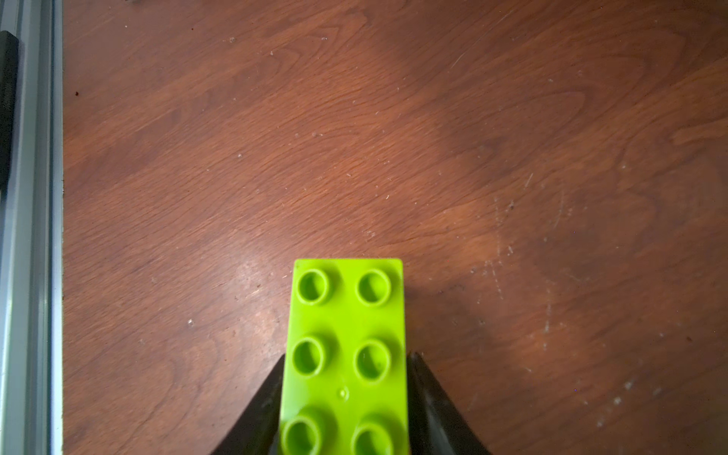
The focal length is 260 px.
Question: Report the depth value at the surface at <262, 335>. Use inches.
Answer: Depth: 5.3 inches.

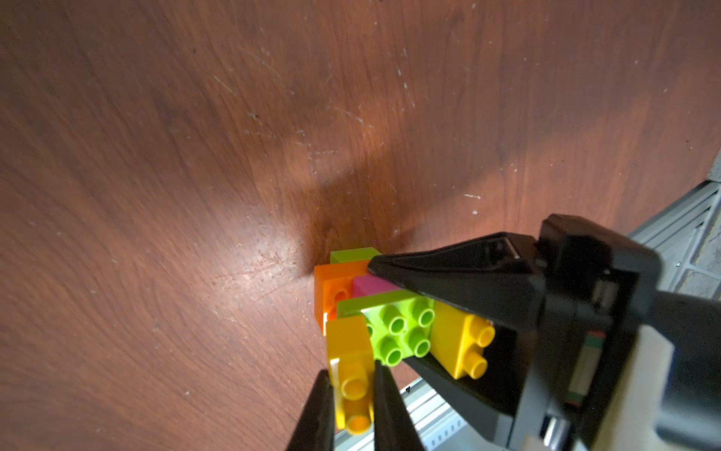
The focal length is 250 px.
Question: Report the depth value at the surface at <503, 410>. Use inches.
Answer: Depth: 4.8 inches.

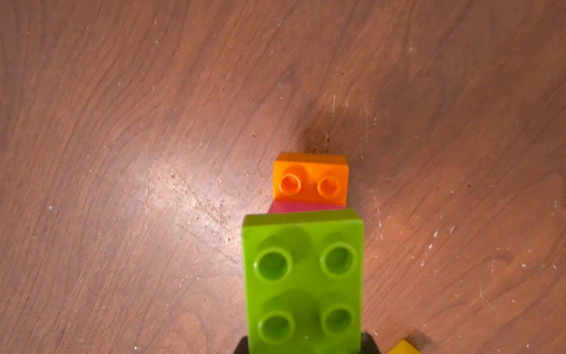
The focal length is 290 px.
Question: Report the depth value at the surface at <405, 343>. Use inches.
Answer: Depth: 6.9 inches.

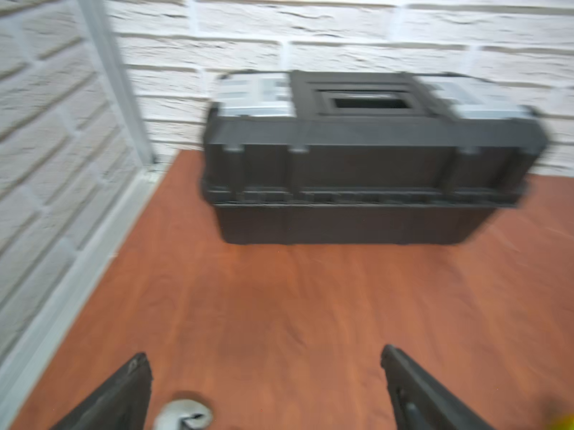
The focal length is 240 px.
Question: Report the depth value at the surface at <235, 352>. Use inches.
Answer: Depth: 11.1 inches.

